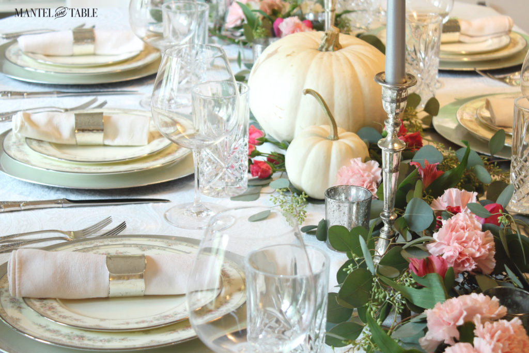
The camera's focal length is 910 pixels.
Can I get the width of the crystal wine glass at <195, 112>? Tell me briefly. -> Maybe 4.4 inches.
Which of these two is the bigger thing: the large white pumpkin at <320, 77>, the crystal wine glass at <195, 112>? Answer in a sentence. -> The bigger one is the crystal wine glass.
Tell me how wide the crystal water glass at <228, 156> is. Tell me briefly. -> About 2.5 inches, judging by the image.
